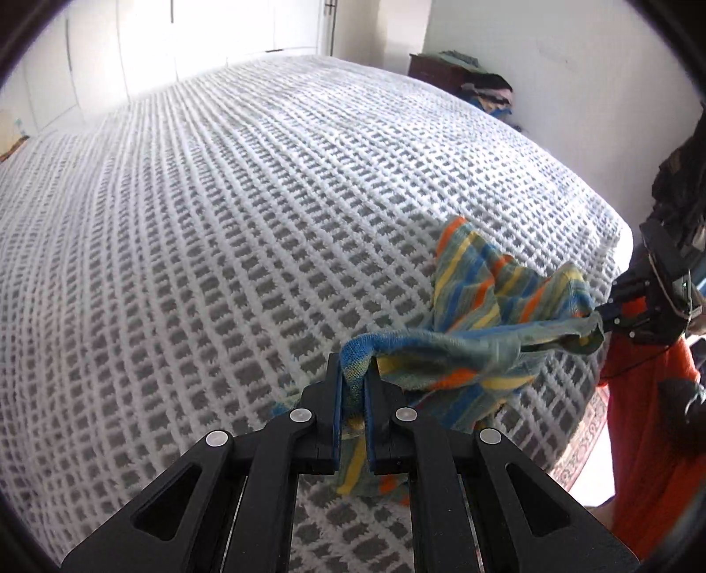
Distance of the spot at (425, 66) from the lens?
143.0 cm

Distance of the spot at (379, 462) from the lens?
6.4 cm

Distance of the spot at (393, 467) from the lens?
6.5 cm

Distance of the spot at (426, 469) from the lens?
5.4 cm

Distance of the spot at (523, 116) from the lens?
130.0 cm

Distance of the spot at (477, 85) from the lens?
129.6 cm

